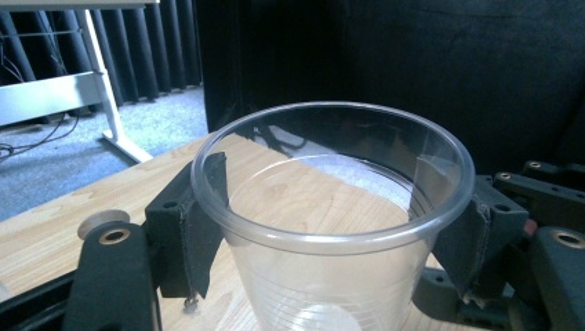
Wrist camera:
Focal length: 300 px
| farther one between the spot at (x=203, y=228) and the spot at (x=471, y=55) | the spot at (x=471, y=55) |
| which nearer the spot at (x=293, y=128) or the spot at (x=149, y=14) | the spot at (x=293, y=128) |
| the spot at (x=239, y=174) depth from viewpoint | 11 centimetres |
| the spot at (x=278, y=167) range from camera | 13 centimetres |
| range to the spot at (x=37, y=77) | 161 centimetres |
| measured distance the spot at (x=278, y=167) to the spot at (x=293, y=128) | 2 centimetres |
